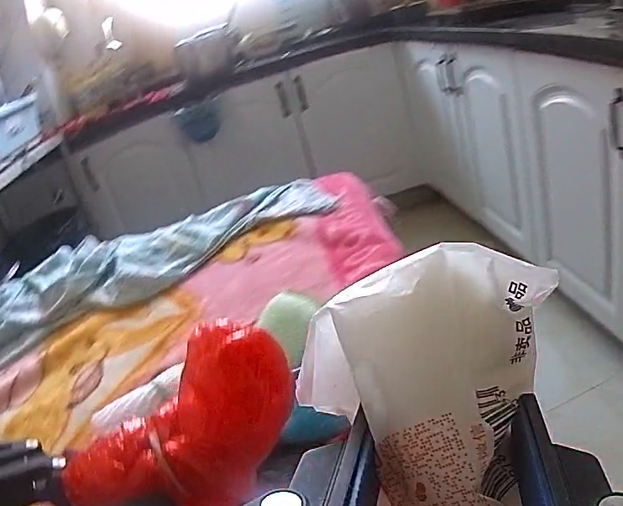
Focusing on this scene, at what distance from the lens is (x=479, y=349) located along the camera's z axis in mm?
103

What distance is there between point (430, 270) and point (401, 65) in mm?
1869

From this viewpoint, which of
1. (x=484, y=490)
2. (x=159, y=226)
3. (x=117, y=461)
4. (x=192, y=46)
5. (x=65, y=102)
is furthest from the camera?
(x=65, y=102)

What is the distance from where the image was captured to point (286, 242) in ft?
2.394

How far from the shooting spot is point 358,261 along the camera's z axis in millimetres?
614

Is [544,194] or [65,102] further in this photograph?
[65,102]

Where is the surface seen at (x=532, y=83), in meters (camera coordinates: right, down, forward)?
(0.457, -0.375, 0.994)

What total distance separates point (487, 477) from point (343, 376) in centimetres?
3.9

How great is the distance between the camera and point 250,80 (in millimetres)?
1770

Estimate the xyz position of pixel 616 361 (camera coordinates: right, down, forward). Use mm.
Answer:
(690, 250, 1012)

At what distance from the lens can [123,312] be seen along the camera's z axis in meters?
0.704

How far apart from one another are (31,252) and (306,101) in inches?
42.72

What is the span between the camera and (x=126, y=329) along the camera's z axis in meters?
0.661

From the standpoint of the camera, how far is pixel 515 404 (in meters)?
0.100

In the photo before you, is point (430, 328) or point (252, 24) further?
point (252, 24)

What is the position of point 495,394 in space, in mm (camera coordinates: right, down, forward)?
(38, 30, 99)

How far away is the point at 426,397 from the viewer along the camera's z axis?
0.099 m

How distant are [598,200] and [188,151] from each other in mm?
1394

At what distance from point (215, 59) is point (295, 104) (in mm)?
349

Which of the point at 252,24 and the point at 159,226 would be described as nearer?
the point at 159,226

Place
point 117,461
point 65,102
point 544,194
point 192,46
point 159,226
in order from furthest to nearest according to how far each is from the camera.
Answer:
point 65,102 > point 159,226 > point 192,46 > point 544,194 > point 117,461

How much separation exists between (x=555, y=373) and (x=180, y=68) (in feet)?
5.293

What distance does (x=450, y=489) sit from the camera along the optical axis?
9.7cm
